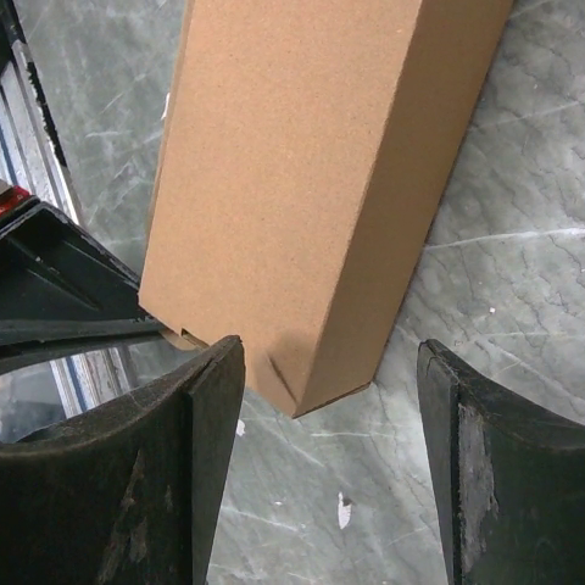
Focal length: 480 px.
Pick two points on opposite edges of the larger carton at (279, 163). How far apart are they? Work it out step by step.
Physical span ~ 10.4 cm
Edge pixels: (168, 123), (430, 218)
Apparent span = sqrt((430 - 168)**2 + (218 - 123)**2) = 279 px
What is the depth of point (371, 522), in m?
0.206
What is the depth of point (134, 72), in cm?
27.6
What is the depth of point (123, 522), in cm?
7.3
